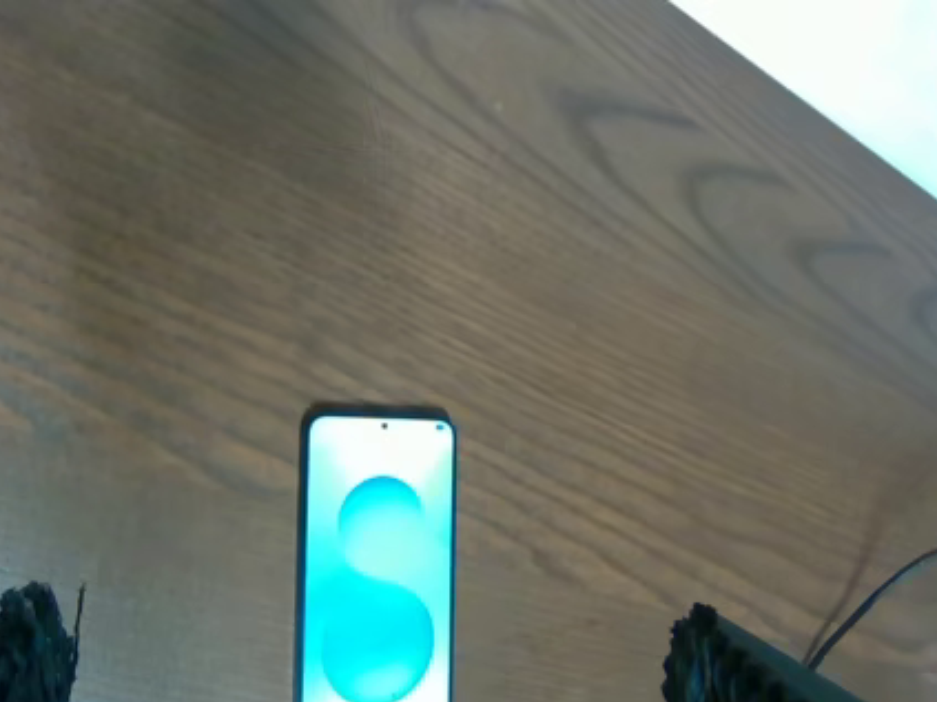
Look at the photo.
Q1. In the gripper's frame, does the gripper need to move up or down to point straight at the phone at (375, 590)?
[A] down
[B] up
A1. A

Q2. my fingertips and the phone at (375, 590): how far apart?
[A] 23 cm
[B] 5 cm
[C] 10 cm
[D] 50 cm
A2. A

